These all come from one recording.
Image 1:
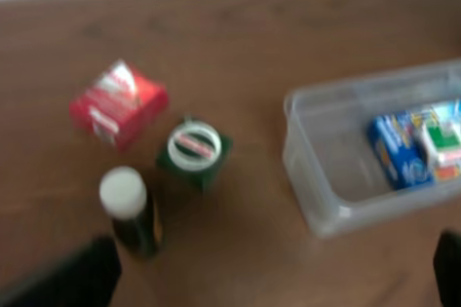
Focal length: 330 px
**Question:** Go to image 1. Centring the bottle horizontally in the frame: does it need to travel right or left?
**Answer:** right

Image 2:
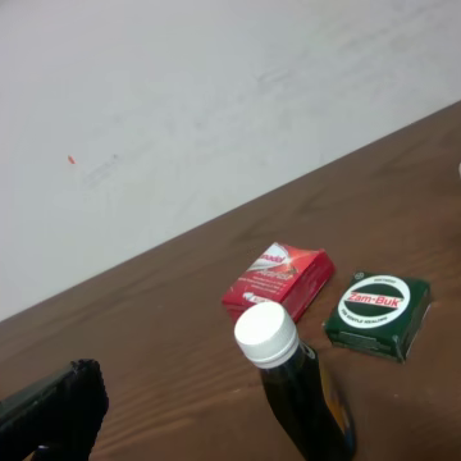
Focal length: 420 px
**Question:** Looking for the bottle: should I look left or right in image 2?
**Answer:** right

